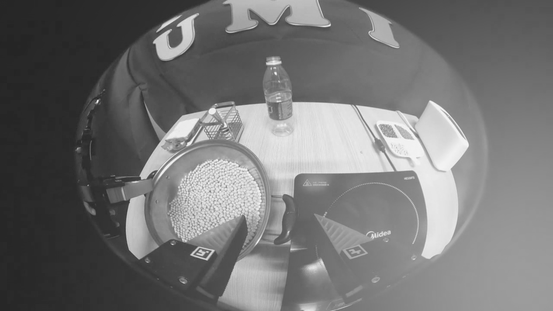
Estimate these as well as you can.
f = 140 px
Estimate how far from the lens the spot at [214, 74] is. Close to 446 mm.
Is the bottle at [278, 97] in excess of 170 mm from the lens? Yep
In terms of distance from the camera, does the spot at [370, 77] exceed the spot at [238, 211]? Yep
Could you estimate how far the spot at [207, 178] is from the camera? It's about 261 mm away.
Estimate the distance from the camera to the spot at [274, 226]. Roughly 209 mm from the viewpoint.
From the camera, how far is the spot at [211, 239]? It's 87 mm away.
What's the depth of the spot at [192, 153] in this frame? Roughly 262 mm from the viewpoint.
